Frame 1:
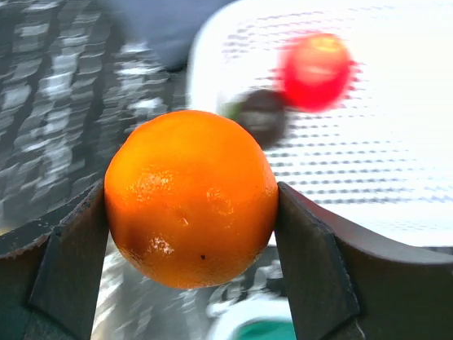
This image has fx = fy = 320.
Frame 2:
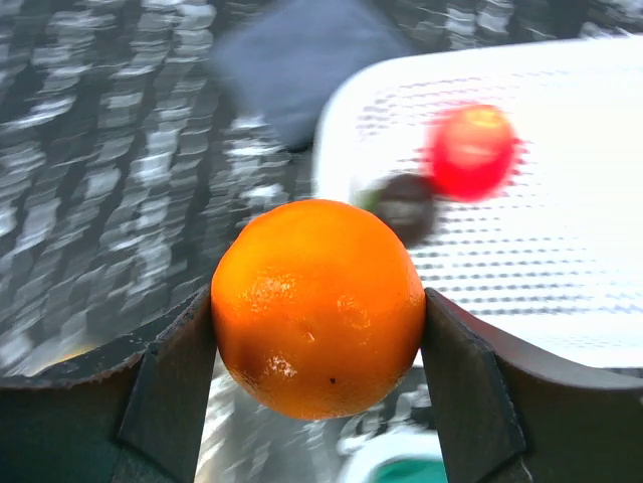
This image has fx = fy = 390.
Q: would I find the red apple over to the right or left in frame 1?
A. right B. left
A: A
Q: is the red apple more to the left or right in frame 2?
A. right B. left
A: A
